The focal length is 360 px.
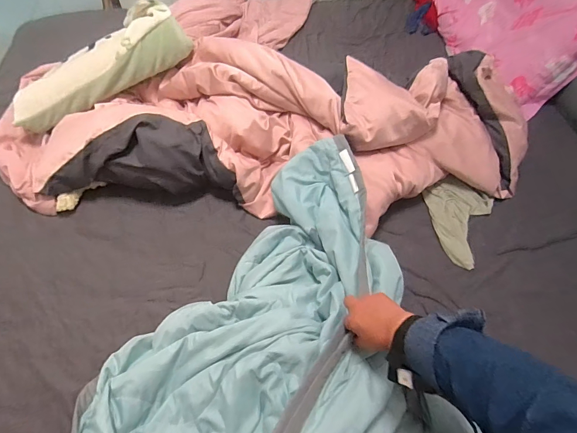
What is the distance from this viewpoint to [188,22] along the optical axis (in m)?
1.227

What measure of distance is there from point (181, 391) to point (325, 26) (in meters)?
1.464

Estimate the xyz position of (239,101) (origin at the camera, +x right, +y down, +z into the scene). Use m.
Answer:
(-0.134, -0.320, 0.977)

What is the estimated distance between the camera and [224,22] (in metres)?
1.310

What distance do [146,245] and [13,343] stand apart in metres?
0.331

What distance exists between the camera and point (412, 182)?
0.962 meters

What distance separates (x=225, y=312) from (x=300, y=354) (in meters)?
0.170

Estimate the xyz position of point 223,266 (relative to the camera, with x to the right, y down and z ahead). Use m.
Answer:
(-0.167, 0.127, 0.926)

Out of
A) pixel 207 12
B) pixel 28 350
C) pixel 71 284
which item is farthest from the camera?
pixel 207 12

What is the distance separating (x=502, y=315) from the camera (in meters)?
0.950

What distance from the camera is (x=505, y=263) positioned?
967 millimetres

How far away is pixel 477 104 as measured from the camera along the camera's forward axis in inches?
40.43

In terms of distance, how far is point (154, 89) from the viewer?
1072 mm

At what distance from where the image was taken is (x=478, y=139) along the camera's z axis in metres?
1.009

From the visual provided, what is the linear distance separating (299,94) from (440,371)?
0.774m

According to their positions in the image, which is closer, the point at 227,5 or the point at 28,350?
the point at 28,350

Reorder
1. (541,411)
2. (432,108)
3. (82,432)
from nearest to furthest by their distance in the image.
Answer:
(541,411) < (82,432) < (432,108)

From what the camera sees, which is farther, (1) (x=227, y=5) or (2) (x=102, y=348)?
(1) (x=227, y=5)

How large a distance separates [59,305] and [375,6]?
1655 millimetres

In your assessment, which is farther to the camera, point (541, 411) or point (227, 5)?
point (227, 5)

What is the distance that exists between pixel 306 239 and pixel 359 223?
0.476 ft

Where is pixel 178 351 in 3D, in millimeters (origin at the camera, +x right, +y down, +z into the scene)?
(-210, 258, 701)

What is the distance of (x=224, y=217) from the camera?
1008 mm
